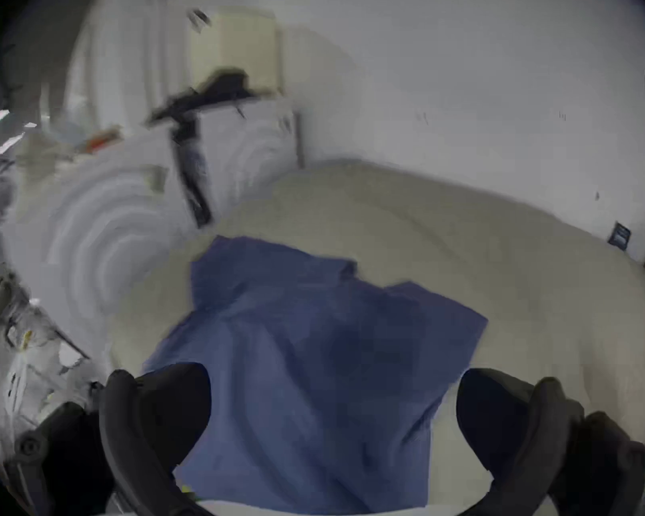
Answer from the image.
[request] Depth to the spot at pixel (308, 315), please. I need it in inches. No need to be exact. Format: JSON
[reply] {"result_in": 14}
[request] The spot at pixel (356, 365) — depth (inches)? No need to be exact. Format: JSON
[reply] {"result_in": 11}
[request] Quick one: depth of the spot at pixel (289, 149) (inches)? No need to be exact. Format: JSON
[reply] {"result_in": 40}
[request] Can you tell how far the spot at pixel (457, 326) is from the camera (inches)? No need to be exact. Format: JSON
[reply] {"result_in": 12}
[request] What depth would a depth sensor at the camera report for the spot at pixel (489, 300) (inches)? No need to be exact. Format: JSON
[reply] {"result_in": 14}
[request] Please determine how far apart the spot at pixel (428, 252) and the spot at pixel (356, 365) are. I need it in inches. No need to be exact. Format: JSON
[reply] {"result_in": 12}
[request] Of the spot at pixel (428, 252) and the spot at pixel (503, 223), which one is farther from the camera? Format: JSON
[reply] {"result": "spot at pixel (503, 223)"}
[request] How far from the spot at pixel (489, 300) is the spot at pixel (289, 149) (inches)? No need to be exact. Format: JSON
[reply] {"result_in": 41}
